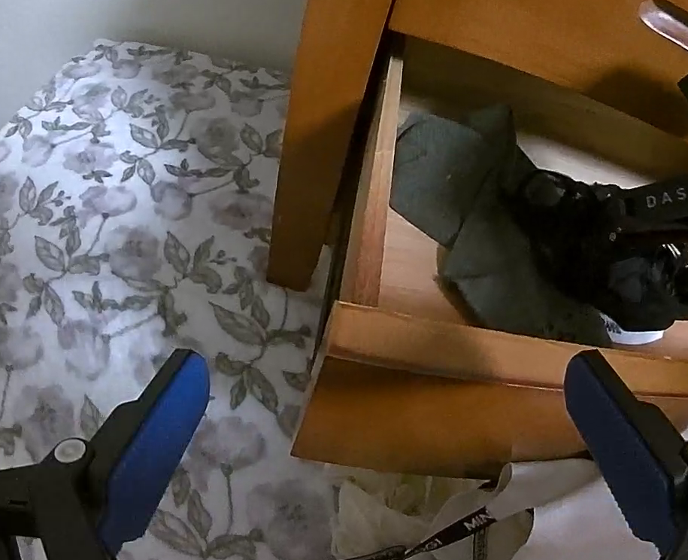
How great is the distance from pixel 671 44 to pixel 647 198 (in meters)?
0.117

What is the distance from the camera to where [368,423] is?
177mm

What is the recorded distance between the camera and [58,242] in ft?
1.369

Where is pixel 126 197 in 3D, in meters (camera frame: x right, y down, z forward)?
(-0.242, -0.084, 0.465)

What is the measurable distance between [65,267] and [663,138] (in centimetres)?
61.9

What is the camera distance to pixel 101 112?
0.528m

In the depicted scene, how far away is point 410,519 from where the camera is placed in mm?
289

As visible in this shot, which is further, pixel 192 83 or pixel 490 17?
pixel 192 83

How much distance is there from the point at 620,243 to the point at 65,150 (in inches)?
22.85

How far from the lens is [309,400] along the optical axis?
164mm

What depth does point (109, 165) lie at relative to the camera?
0.486 m

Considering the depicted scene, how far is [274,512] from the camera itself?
13.09 inches

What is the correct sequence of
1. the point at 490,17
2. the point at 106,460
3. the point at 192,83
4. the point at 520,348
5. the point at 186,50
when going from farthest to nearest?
the point at 186,50
the point at 192,83
the point at 490,17
the point at 520,348
the point at 106,460

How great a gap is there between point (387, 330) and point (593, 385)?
0.061 metres

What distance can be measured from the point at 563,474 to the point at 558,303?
10.5 cm

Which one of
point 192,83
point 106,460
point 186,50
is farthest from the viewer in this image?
point 186,50

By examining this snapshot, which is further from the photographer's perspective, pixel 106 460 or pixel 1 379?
pixel 1 379

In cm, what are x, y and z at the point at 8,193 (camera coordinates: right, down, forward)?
(-39.8, -8.6, 43.2)

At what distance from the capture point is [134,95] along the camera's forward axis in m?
0.560

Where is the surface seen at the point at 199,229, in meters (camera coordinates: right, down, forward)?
(-0.151, -0.050, 0.463)

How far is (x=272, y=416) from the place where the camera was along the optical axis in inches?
14.84

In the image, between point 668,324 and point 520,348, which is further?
point 668,324

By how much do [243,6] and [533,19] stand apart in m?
0.518
